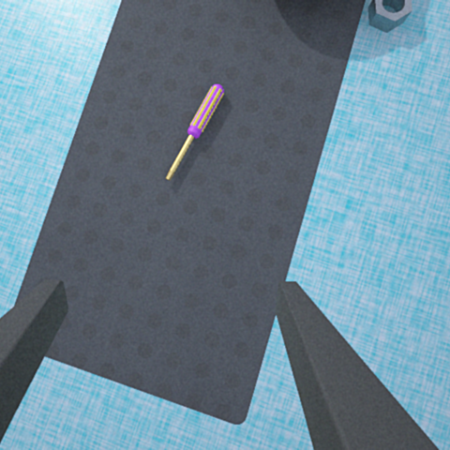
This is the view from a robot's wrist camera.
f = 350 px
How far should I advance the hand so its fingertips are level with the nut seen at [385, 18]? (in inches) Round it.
14
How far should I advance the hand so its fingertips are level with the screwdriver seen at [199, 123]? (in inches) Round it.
12
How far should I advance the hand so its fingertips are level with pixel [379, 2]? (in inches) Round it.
14
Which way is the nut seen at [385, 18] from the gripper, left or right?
right
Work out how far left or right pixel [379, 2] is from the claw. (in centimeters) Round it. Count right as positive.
21
